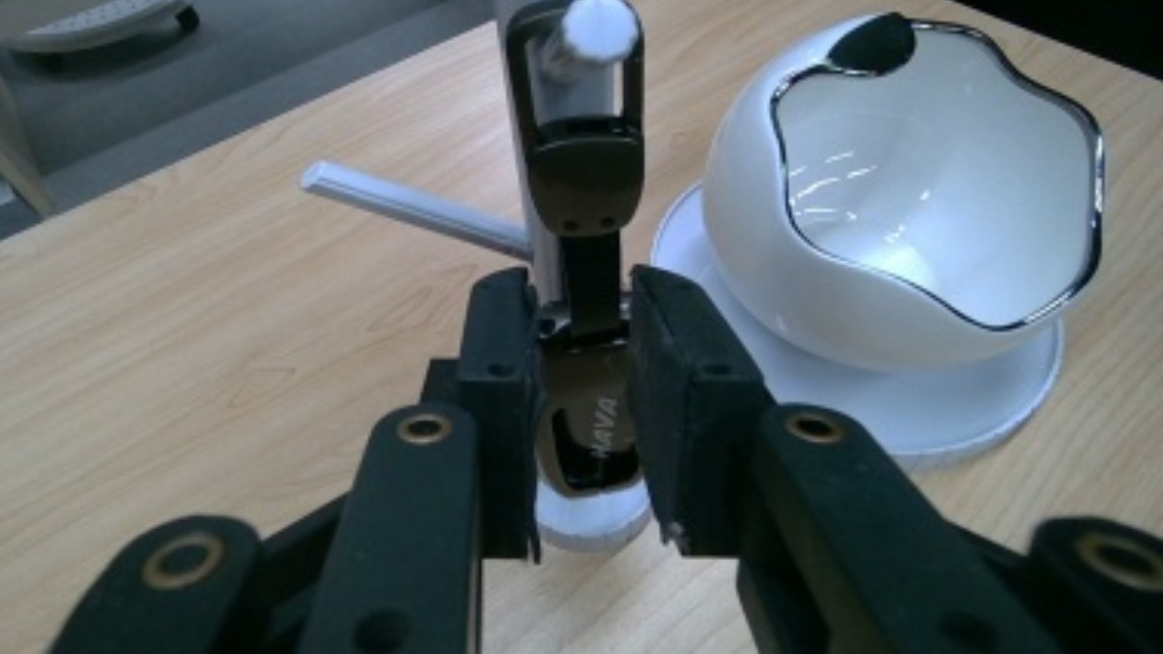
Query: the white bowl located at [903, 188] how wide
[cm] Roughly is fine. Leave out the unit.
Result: 13
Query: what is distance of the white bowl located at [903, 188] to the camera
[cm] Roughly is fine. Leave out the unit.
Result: 29
